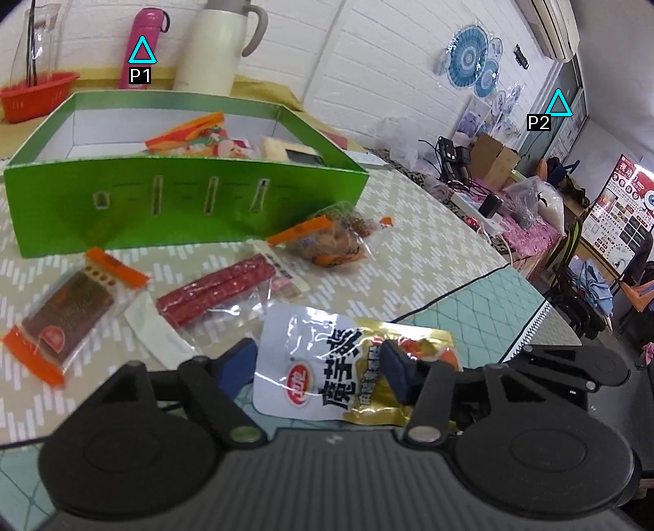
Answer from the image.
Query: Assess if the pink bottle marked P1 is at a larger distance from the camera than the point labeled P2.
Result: No.
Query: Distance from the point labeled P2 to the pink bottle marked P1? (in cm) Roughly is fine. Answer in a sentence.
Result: As the crow flies, the pink bottle marked P1 to the point labeled P2 is 280 centimetres.
